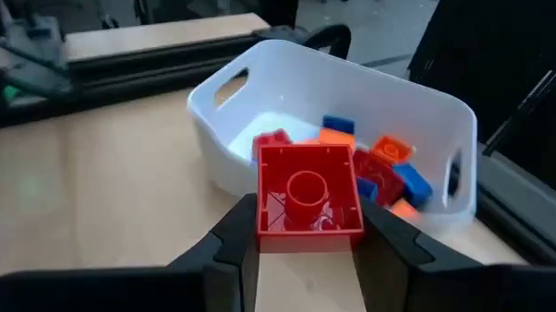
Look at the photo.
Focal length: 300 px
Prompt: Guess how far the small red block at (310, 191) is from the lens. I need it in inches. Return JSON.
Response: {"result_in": 3.9}

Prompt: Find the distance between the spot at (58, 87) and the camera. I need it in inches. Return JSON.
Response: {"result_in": 12.0}

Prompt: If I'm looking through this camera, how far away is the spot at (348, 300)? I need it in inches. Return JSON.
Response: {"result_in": 8.1}

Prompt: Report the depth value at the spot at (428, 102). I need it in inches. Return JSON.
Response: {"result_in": 10.5}

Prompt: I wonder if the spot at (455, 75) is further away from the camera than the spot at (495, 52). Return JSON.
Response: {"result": true}

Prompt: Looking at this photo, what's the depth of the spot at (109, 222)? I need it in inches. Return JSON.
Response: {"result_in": 9.1}

